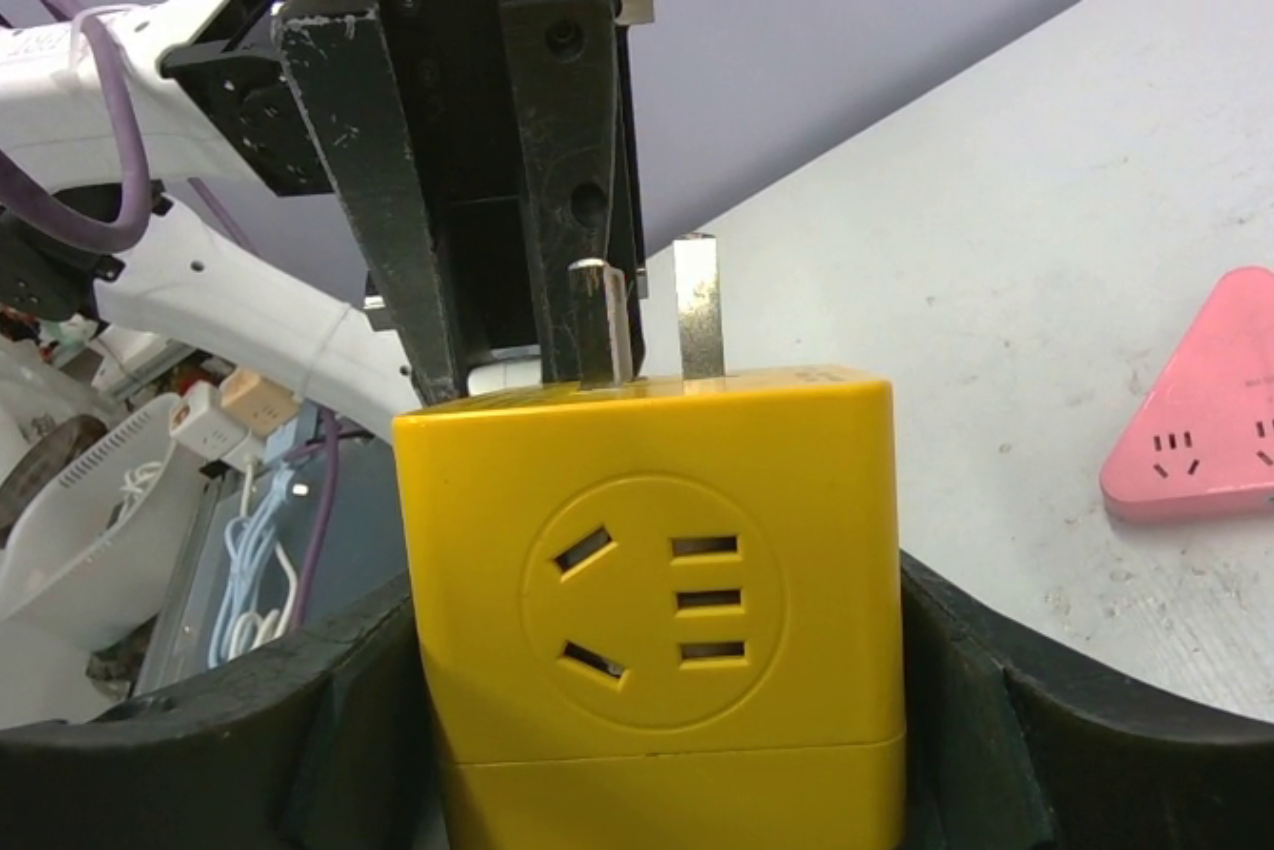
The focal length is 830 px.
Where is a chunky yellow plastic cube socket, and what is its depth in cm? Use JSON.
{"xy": [650, 519], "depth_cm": 9.3}
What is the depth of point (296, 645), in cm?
9.3
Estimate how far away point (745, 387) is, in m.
0.098
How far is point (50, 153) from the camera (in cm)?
34.8
